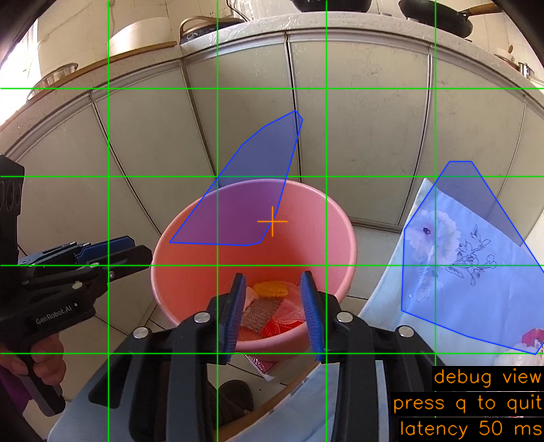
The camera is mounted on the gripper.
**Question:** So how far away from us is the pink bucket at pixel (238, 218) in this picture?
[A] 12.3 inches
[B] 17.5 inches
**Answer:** [A]

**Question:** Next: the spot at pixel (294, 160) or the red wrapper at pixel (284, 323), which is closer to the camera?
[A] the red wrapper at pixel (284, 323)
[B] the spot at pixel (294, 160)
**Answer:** [A]

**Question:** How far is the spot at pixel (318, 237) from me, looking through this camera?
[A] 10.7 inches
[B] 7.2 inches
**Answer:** [A]

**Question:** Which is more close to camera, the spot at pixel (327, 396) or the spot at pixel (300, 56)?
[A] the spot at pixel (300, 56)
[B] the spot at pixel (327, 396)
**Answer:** [B]

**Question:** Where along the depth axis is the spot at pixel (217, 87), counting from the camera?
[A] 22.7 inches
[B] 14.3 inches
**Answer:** [A]

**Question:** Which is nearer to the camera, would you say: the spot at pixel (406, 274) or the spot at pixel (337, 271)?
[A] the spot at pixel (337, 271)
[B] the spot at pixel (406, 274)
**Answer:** [B]

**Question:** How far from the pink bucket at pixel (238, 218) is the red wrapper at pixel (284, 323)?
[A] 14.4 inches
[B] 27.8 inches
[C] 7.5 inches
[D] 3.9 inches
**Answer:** [C]

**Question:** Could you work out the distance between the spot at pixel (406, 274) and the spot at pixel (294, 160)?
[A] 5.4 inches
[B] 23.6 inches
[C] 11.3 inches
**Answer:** [B]

